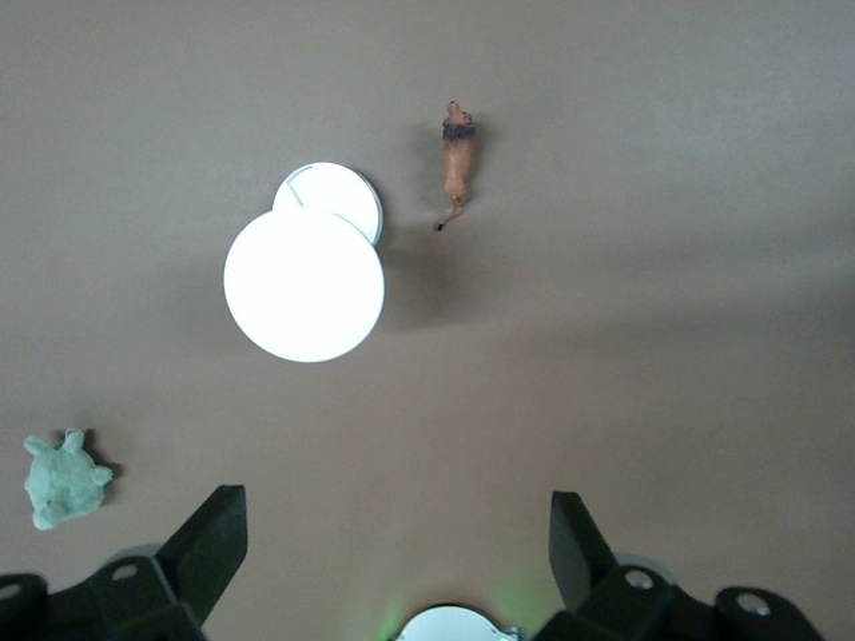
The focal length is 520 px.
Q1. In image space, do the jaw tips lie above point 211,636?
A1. Yes

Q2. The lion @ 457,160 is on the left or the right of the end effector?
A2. Right

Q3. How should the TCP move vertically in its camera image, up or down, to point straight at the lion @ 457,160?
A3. Up

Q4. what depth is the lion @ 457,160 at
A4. 528 mm

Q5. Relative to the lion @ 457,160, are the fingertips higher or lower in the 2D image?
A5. Lower

